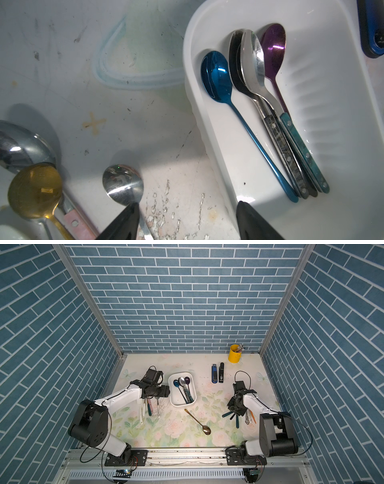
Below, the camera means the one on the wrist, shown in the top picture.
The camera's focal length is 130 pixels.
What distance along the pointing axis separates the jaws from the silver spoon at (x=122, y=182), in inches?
Approx. 1.2in.

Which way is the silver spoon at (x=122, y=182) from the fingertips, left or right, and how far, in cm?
6.3cm left.

